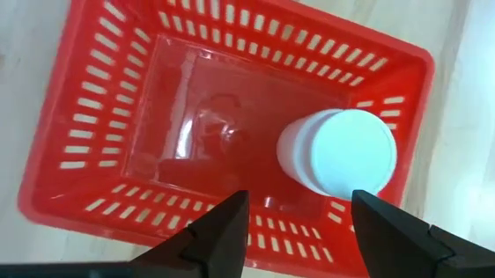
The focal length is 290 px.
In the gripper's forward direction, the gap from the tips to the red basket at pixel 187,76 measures 75 mm.
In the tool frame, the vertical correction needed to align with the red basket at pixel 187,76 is 42 mm up.
